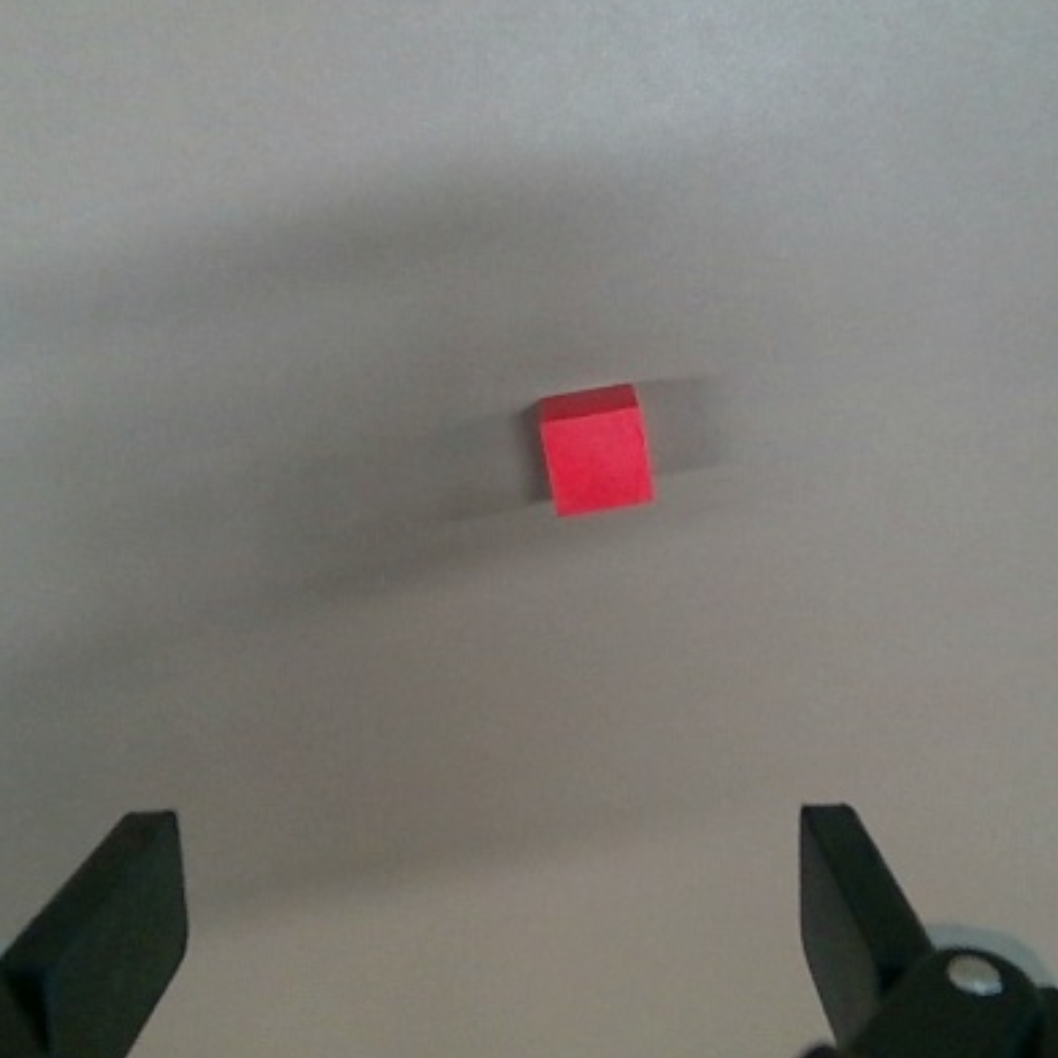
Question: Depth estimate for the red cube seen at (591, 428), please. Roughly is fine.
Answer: 36 centimetres

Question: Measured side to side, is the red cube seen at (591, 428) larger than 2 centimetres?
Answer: yes

